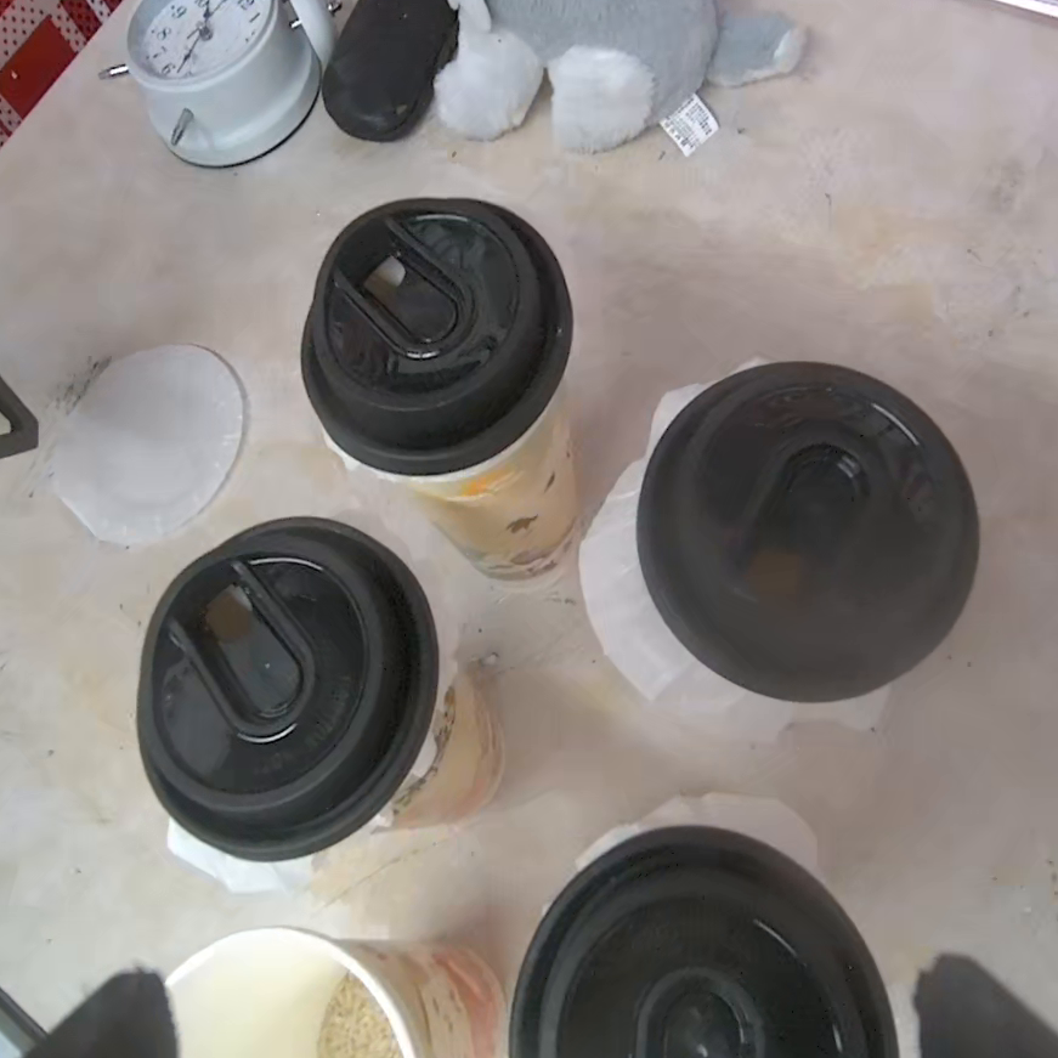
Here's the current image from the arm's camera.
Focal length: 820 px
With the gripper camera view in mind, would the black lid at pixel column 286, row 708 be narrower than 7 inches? Yes
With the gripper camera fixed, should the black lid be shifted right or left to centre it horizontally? Right
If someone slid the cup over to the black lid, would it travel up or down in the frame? Down
